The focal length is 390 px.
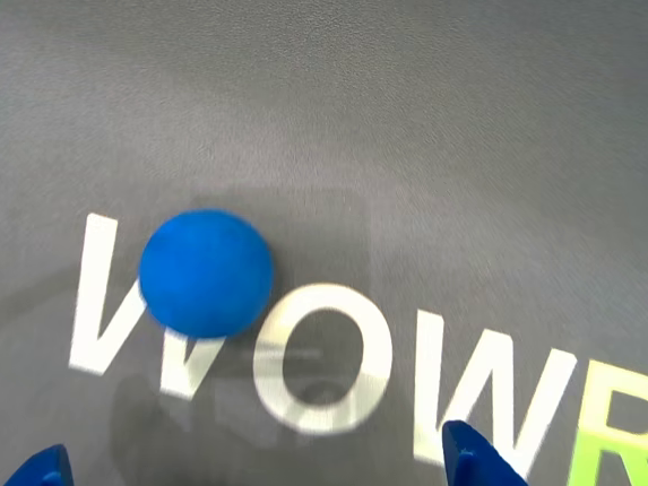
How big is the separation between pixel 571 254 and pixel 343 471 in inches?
4.24

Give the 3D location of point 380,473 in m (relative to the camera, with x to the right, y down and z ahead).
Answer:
(0.018, 0.072, 0.125)

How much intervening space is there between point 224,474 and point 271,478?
0.015 meters

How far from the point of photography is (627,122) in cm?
15.0

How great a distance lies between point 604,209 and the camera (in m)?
0.145

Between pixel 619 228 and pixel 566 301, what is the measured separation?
0.035 m

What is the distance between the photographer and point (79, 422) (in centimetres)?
11.8

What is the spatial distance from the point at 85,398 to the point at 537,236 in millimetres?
157

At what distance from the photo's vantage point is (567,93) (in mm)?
149

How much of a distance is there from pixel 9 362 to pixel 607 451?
0.637ft

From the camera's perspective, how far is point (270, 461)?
122mm

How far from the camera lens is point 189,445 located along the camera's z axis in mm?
121

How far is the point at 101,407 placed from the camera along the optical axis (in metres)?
0.119

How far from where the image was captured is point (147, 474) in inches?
4.66

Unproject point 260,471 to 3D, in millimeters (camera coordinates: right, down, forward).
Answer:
(-19, 70, 122)

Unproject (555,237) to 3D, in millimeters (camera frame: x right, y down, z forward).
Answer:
(83, -2, 141)

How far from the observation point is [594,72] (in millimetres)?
152

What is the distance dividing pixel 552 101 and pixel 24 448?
212 mm
